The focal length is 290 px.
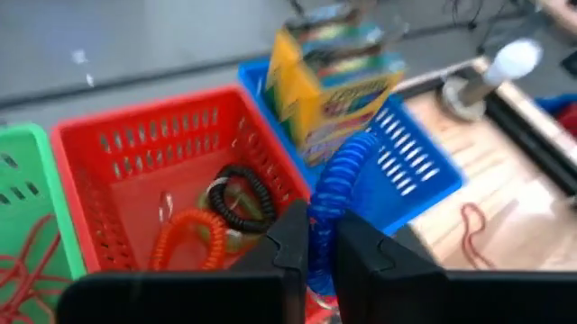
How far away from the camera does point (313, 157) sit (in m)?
0.232

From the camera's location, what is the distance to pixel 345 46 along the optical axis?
18.4 centimetres

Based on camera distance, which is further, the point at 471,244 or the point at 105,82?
the point at 105,82

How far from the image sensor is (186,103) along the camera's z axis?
0.188m

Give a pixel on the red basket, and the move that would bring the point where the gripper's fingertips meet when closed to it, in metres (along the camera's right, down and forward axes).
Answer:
(135, 171), offset (-0.119, -0.014, 0.094)

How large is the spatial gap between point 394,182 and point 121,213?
0.213 metres

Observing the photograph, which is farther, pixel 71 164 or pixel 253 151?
pixel 253 151

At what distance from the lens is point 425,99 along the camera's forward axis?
22.91 inches

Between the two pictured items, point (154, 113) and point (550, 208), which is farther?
point (550, 208)

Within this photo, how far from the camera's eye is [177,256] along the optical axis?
0.191 meters

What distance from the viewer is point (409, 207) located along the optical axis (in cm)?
23.8

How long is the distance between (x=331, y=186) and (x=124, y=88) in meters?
1.629

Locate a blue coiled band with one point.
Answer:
[338, 202]

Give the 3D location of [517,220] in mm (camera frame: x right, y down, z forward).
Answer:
(370, 92, 472)

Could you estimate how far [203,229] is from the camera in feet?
0.626

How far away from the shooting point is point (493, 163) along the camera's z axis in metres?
0.533

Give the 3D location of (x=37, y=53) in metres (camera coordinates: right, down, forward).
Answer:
(-1.240, -0.545, 1.413)

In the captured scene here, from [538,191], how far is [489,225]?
16.4 centimetres

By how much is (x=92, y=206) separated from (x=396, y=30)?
8.928 feet
